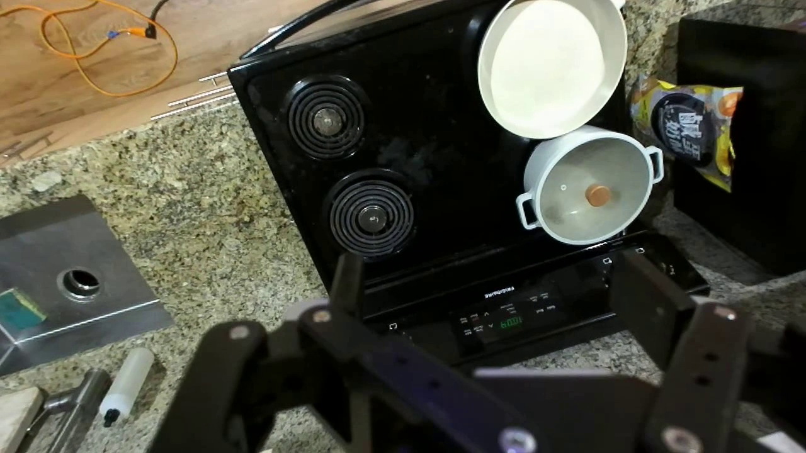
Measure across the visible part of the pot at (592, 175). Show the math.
Actual span: about 25.6 cm
Edges: (527, 164), (643, 206)
Span in the image = sqrt((643 - 527)^2 + (206 - 164)^2) = 123 px
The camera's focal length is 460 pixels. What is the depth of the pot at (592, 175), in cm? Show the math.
Depth = focal length * actual span / span in the image = 460 * 25.6 / 123 = 95.7 cm
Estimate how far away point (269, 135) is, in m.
0.904
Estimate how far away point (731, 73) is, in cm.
86.7
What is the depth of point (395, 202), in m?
1.003
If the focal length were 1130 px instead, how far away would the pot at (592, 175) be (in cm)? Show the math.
Depth = focal length * actual span / span in the image = 1130 * 25.6 / 123 = 235.2 cm
